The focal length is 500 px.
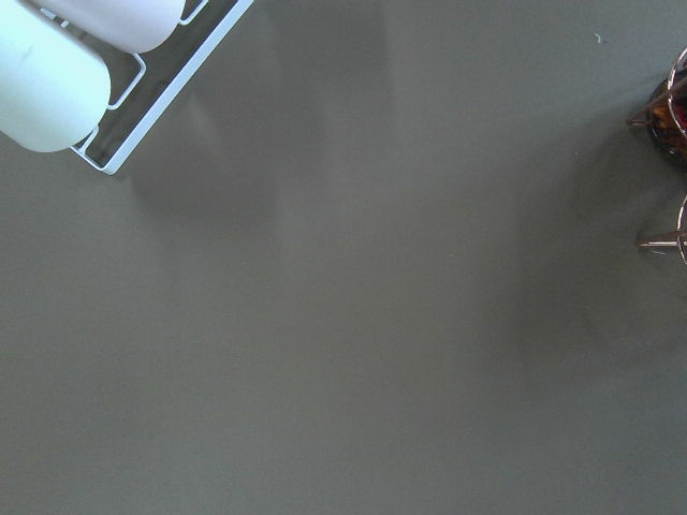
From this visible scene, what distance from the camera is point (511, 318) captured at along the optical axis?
0.36 meters

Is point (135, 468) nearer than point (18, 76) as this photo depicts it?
No

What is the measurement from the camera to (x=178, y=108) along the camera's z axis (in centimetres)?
39.4

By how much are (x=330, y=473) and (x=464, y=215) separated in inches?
8.34

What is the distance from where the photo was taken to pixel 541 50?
37.5 centimetres

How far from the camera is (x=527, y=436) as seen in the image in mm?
351

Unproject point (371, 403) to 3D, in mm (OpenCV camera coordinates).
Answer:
(20, 104, 362)

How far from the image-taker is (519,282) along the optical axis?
0.36 m

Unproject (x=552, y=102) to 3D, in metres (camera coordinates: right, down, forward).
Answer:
(0.155, -0.118, 0.371)

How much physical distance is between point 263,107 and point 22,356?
10.60 inches

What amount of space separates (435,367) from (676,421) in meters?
0.17

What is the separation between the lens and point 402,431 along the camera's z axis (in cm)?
35.8

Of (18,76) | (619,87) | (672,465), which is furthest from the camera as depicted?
(619,87)

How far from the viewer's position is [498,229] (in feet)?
1.20

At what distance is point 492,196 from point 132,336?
29.0 cm

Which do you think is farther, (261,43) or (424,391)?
(261,43)

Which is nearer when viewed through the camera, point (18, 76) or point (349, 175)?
point (18, 76)

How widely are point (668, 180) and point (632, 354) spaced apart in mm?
128

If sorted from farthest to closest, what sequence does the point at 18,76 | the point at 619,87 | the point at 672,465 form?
the point at 619,87 → the point at 672,465 → the point at 18,76

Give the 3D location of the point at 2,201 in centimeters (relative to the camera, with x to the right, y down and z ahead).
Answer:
(-27.4, -4.8, 39.8)

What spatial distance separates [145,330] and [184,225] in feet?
0.28

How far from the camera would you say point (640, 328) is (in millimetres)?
352

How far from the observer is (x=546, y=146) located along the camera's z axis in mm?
368
